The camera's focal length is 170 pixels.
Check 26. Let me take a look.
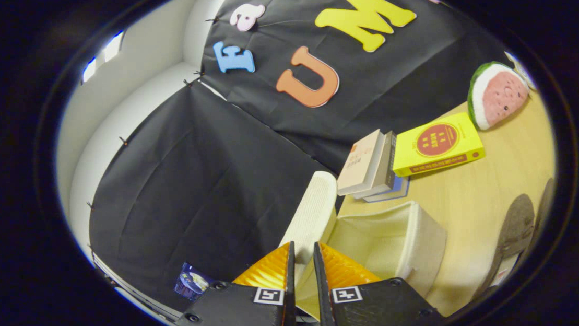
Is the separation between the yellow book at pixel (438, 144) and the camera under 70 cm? Yes
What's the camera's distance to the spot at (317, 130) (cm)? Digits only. 94.2
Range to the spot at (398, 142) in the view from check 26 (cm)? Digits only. 46.9
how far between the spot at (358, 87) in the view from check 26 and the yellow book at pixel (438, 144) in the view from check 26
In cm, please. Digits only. 47.8
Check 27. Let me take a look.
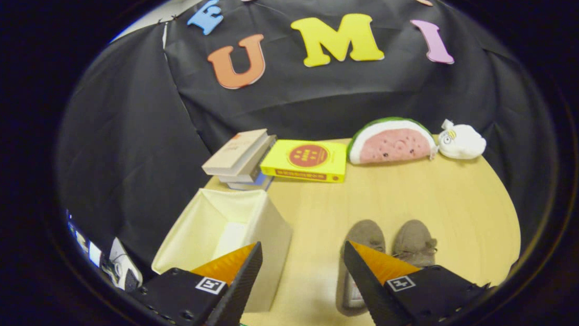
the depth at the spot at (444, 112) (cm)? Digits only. 54.4
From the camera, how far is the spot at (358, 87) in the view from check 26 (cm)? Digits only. 64.3
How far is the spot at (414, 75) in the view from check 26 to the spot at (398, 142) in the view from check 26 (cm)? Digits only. 36.6
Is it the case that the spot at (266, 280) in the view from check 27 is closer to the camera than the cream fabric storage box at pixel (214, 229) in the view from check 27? Yes
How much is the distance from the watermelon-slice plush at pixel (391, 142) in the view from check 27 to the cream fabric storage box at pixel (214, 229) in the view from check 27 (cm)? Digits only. 57.4
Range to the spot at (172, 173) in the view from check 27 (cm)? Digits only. 83.6
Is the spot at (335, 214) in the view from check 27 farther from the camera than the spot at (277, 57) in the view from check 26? No
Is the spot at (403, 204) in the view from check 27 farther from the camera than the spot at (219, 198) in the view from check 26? No
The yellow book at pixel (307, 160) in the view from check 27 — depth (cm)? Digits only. 52.2
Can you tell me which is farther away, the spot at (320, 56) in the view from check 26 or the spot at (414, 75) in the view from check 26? spot at (320, 56) in the view from check 26
